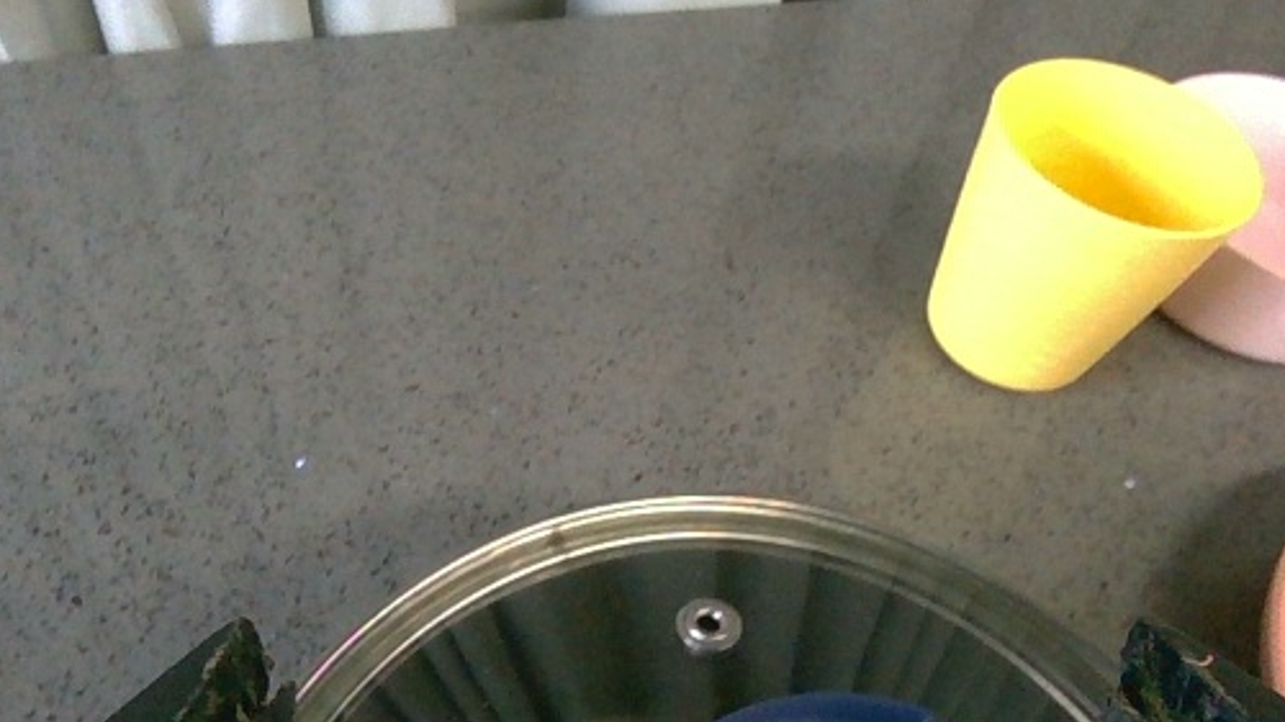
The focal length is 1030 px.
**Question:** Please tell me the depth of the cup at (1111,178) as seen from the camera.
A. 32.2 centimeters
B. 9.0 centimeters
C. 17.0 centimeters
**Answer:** A

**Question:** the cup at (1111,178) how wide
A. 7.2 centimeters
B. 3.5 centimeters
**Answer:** A

